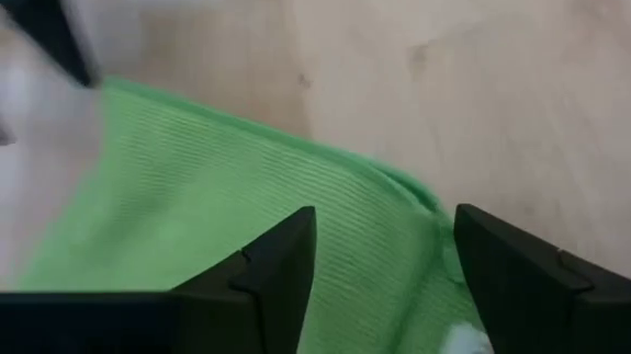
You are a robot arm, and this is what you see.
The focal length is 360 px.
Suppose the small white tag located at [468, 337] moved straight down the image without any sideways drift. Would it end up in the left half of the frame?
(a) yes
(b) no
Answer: b
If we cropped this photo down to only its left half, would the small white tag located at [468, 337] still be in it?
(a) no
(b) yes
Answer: a
